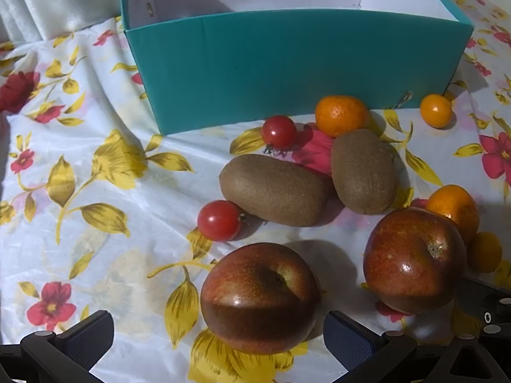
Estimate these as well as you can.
Is it a mistake to think the red cherry tomato @ <219, 218> is larger in real life than the russet apple-like fruit @ <261, 296>?

Yes

If you crop this photo from the bottom edge upward, is the red apple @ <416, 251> the last of the two to be cut away, compared with the orange @ <337, 114>?

No

To tow the red apple farther from the red cherry tomato @ <219, 218>, which way should the robot drag it, left or right?

Right

To guard the russet apple-like fruit @ <261, 296> against a sideways collision with the red apple, on which side of the russet apple-like fruit @ <261, 296> should a bumper go, right or left?

Right

Cropping slivers off the image's lower edge, which object is lost sooner, the red apple or the orange @ <337, 114>?

The red apple

